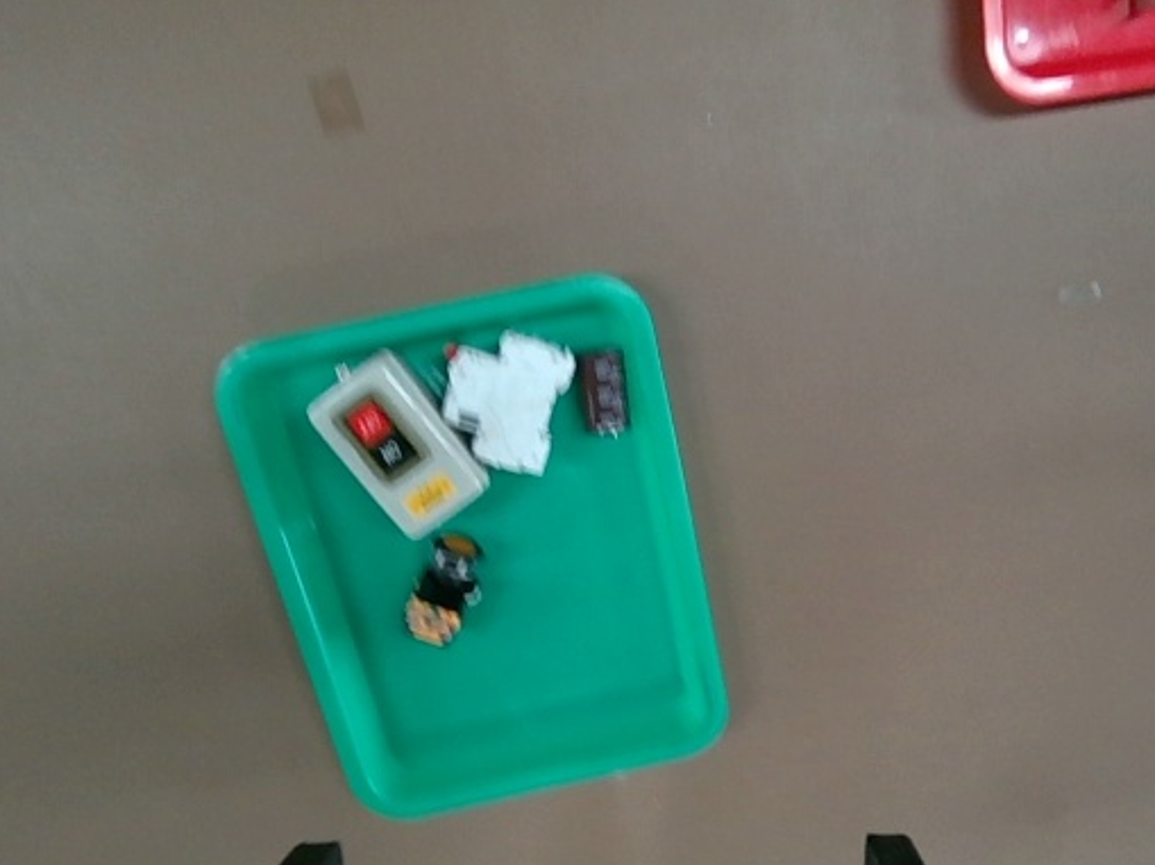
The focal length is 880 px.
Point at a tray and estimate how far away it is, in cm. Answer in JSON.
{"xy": [579, 673], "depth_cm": 61.9}
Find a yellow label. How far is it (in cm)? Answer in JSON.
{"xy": [439, 489], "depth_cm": 52.1}
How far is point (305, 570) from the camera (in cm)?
55.9
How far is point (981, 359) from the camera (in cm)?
58.6
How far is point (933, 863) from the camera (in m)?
0.707
